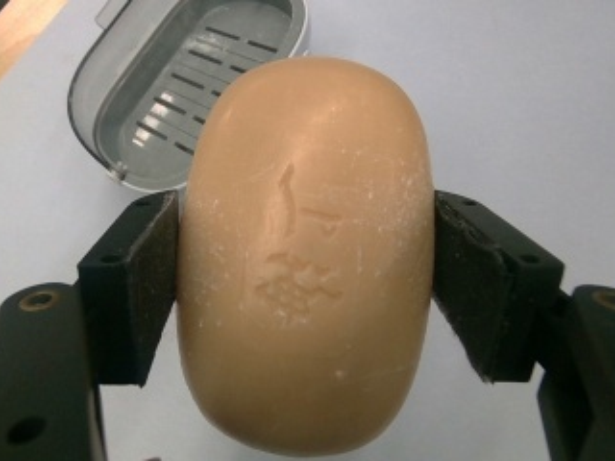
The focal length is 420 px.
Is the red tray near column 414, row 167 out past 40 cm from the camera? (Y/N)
I don't see the red tray anywhere in the frame.

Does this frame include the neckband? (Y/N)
N

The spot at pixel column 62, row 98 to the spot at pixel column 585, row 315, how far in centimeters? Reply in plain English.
As the crow flies, the spot at pixel column 62, row 98 to the spot at pixel column 585, row 315 is 28.8 cm.

